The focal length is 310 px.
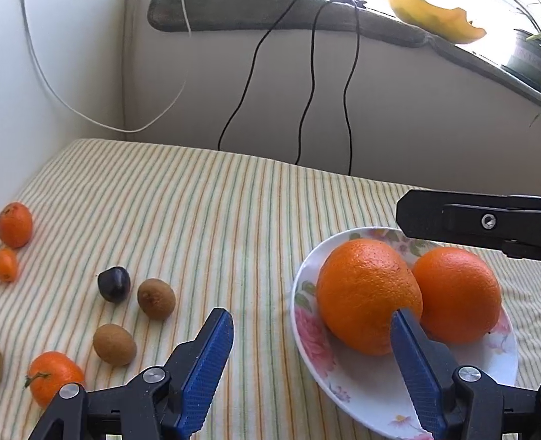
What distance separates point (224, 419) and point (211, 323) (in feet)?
0.28

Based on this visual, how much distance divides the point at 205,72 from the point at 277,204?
0.27 meters

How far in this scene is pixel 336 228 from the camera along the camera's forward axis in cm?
28.7

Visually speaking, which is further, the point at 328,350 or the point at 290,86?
the point at 290,86

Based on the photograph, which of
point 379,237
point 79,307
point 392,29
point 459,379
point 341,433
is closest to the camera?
point 459,379

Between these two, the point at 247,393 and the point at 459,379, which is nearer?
the point at 459,379

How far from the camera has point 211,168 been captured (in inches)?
12.90

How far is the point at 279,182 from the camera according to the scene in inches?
12.71

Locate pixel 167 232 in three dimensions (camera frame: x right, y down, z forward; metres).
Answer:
(-0.088, 0.010, 0.252)

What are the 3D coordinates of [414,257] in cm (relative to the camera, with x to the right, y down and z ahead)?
(12.2, 3.1, 24.2)

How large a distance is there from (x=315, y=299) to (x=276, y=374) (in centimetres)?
5.5

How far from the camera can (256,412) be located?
0.15 metres

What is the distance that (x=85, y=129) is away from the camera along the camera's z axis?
1.240ft

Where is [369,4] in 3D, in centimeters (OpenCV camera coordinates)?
(17.6, -42.6, 47.7)

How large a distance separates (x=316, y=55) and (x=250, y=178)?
226 millimetres

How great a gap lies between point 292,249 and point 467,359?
0.17 meters

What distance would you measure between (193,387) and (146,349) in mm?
121

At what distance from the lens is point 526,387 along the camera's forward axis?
16.7 centimetres

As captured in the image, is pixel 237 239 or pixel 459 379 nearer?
pixel 459 379

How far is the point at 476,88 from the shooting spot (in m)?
0.41

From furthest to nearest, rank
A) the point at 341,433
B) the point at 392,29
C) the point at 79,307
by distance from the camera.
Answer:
the point at 392,29
the point at 79,307
the point at 341,433

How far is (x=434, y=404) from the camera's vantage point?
6.0 cm

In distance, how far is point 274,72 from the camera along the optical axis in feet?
1.38
